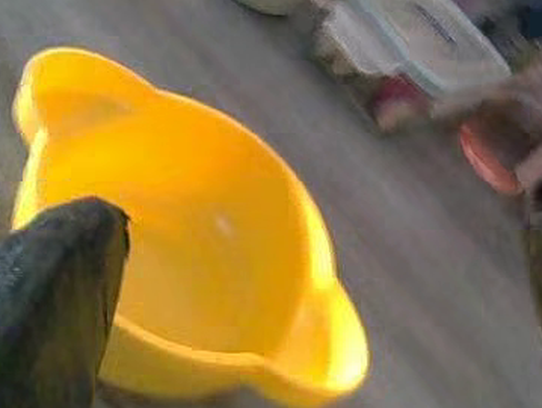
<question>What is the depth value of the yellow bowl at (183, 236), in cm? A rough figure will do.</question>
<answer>The camera is 24cm from the yellow bowl at (183, 236).</answer>
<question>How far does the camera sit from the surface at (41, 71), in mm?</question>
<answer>It's roughly 185mm from the lens.</answer>
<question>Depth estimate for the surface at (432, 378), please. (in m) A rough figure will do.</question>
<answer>Close to 0.29m.</answer>
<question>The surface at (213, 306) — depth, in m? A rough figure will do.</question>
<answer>The surface at (213, 306) sits about 0.23m away.</answer>
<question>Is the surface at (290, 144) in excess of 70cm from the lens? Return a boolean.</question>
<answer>False</answer>
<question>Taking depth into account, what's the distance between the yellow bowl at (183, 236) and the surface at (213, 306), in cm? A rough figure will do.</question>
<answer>About 3cm.</answer>
